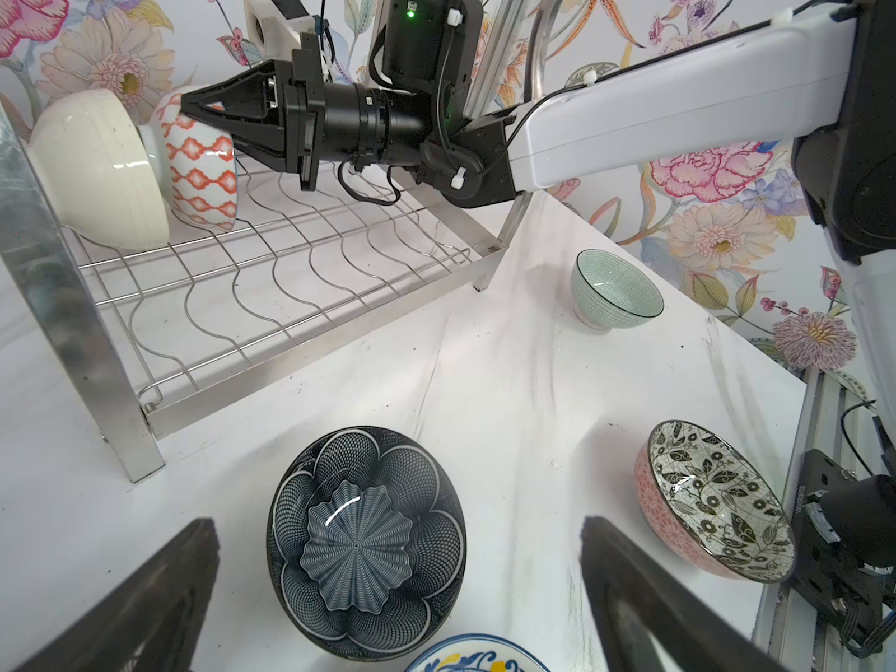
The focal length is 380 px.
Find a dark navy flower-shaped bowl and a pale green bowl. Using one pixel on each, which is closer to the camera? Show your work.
Dark navy flower-shaped bowl: at (365, 541), depth: about 25.3 cm
Pale green bowl: at (616, 287), depth: about 50.9 cm
Compare the depths: 25.3 < 50.9
Closer to the camera: dark navy flower-shaped bowl
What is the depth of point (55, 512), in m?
0.23
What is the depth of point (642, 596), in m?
0.07
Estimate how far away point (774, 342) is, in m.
0.60
